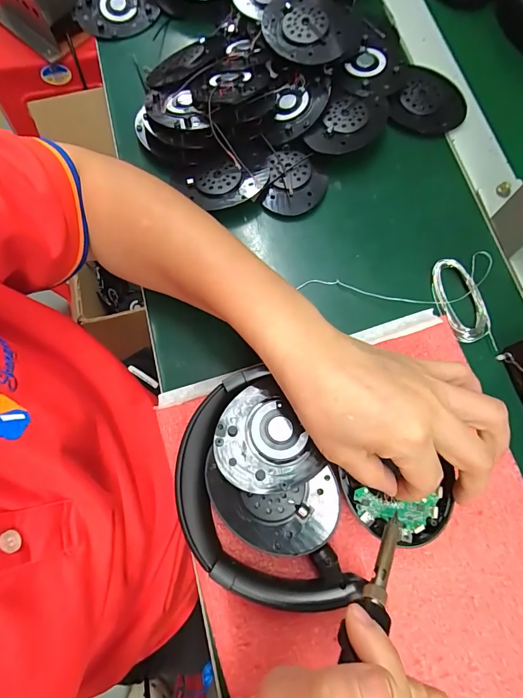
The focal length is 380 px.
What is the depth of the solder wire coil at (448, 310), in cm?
29.9
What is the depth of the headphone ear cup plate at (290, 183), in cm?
33.0
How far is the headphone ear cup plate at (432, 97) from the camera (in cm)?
35.1
